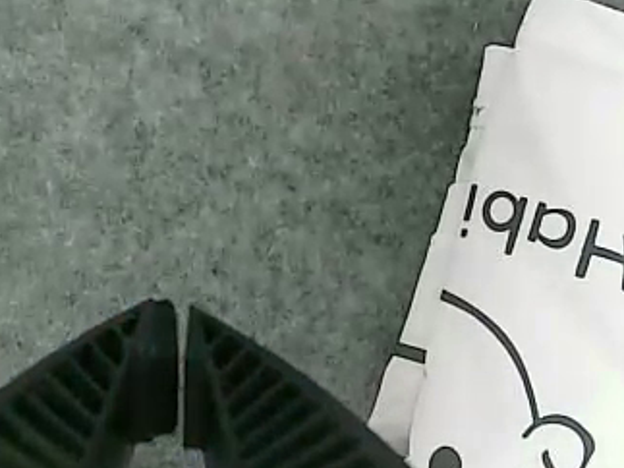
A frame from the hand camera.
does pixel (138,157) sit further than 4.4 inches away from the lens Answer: Yes
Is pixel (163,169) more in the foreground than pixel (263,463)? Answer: No
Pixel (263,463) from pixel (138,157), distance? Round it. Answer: 8 inches
